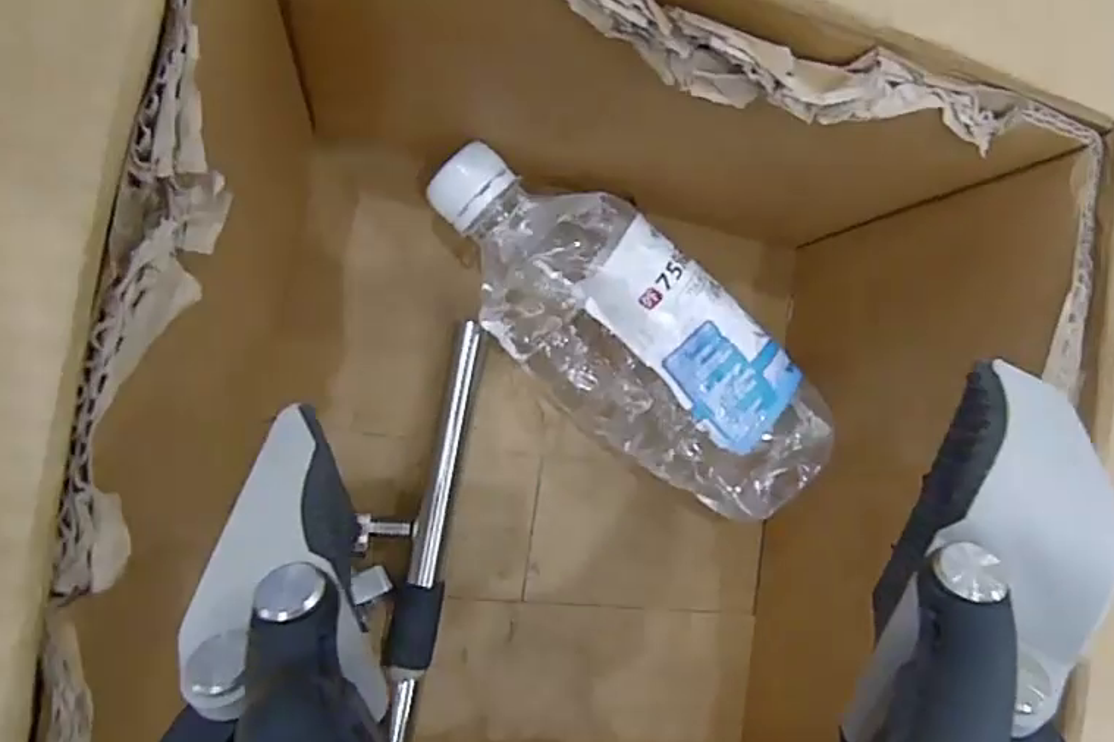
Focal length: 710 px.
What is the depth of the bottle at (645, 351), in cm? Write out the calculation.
Physical size ≈ 17.6 cm
Edge pixels: (452, 158), (791, 497)
Size in pixels = √((791 - 452)² + (497 - 158)²) = 479 px
Depth = focal length × physical size / size in pixels = 710 × 17.6 / 479 = 26.1 cm
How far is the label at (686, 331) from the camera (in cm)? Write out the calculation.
Physical size ≈ 8.6 cm
Edge pixels: (610, 252), (774, 422)
Size in pixels = √((774 - 610)² + (422 - 252)²) = 236 px
Depth = focal length × physical size / size in pixels = 710 × 8.6 / 236 = 25.9 cm
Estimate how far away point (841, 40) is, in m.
0.170
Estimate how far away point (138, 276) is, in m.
0.134
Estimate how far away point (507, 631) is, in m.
0.288
